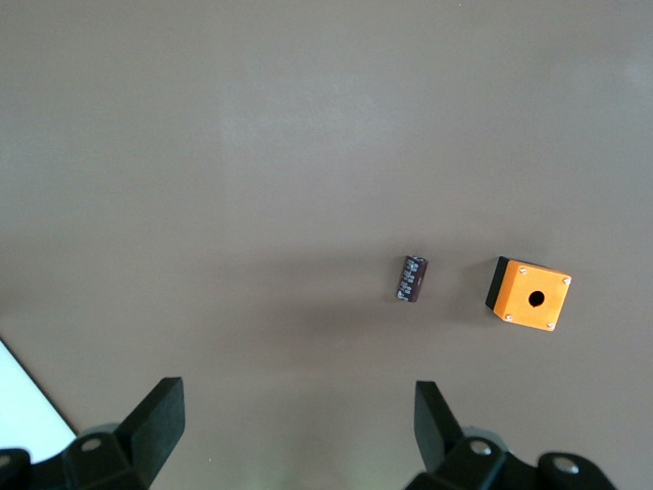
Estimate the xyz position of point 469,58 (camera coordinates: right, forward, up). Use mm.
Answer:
(187, 521, 250)

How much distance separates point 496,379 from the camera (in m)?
0.602

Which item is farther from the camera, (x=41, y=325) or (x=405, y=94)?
(x=41, y=325)

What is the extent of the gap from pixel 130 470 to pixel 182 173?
1.656 feet

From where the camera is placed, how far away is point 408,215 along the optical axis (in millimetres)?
560

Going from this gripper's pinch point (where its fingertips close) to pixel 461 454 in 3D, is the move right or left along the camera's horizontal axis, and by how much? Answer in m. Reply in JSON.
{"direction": "right", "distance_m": 0.046}

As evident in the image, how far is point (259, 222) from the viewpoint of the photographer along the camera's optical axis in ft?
1.853

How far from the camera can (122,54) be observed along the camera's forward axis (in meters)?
0.527

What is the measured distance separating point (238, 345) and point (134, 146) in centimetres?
32.4

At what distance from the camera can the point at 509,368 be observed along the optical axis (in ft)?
1.965

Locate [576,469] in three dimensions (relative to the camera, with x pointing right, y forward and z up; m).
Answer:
(0.059, 0.094, -0.053)

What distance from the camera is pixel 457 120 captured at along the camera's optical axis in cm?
53.6

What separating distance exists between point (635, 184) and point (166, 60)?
667 millimetres

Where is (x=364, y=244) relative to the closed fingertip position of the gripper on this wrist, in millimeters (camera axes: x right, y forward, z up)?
(62, 405, 63)

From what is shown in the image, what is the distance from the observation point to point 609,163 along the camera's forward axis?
1.781 ft

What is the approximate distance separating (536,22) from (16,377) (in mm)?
900

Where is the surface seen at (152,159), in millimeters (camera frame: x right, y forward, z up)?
(-248, 551, 122)

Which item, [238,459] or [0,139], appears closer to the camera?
[0,139]

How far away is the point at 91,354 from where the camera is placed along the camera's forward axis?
1.987 feet

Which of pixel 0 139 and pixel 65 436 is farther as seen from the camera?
pixel 65 436

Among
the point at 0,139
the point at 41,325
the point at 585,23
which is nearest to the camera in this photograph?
the point at 585,23

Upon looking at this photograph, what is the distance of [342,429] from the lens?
622mm

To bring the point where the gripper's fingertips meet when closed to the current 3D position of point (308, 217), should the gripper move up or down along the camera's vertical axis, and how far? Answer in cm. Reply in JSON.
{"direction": "up", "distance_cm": 10.0}

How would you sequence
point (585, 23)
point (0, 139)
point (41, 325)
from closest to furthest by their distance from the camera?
point (585, 23), point (0, 139), point (41, 325)

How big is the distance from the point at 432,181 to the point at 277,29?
291mm

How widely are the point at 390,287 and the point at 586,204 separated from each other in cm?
30.0

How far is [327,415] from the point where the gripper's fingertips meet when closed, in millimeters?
499
